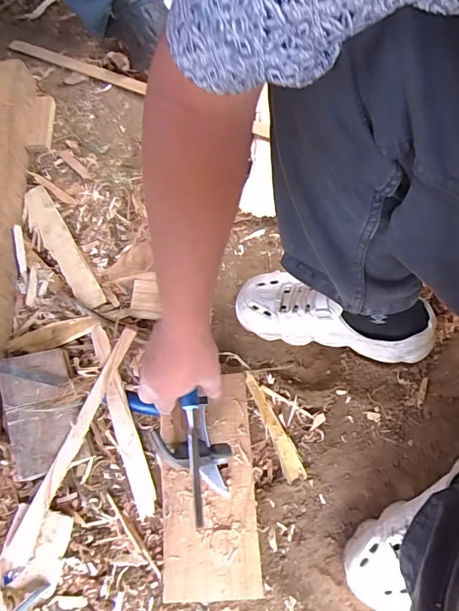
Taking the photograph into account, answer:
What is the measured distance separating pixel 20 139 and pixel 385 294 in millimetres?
720

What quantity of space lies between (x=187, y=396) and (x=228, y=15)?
1.196 feet

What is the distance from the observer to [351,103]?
265 millimetres

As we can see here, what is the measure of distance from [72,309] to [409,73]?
58.1 centimetres

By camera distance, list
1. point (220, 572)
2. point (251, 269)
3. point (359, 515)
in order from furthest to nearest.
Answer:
1. point (251, 269)
2. point (359, 515)
3. point (220, 572)

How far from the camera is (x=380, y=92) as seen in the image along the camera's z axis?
25.3 centimetres

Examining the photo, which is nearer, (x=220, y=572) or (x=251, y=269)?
(x=220, y=572)

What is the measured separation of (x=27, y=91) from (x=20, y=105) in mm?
45

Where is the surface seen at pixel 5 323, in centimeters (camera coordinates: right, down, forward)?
(-35.8, 2.9, 66.0)

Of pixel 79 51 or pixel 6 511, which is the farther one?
pixel 79 51

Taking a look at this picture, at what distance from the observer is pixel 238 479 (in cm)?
53.0

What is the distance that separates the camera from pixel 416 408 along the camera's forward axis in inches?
23.10

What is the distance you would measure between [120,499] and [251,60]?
56.7cm

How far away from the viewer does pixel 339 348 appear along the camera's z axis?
634 millimetres

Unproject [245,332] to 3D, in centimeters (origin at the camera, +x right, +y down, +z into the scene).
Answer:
(2.5, 4.2, 65.0)

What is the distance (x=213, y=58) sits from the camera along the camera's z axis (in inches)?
9.12

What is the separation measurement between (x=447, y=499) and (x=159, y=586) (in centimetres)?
37.1

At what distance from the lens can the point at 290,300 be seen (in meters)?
0.60

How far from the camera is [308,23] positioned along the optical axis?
196mm

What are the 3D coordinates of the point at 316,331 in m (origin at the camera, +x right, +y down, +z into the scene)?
(0.126, 0.037, 0.597)

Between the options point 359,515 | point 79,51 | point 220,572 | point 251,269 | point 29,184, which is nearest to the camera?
point 220,572

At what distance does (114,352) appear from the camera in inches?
23.29

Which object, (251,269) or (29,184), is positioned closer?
(251,269)
